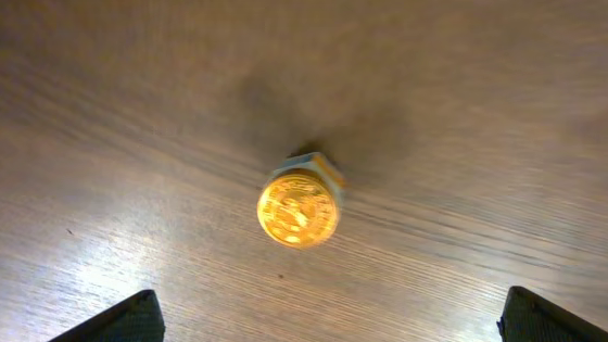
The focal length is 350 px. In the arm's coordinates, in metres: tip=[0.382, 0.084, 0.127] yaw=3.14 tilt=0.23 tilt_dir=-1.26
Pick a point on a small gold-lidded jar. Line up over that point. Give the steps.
Small gold-lidded jar: pixel (299, 205)
Spot straight below the gripper: (349, 188)
Gap right in the picture: about -0.023 m
Gap up in the picture: about 0.004 m
Picture right, in the arm's axes = (cos(yaw), sin(yaw)) = (cos(3.14), sin(3.14)) = (-1.000, 0.002)
Picture up, in the arm's axes = (-sin(yaw), cos(yaw)) = (-0.002, -1.000)
Move = gap right * picture right + gap up * picture up = -0.023 * (-1.000, 0.002) + 0.004 * (-0.002, -1.000) = (0.023, -0.004) m
Target = tip + move = (0.382, 0.084) + (0.023, -0.004) = (0.405, 0.080) m
Distance to move = sqrt(0.023^2 + (-0.004)^2) = 0.023 m
Already lined up (within 0.02 m)? 0.023 >= 0.02, so no
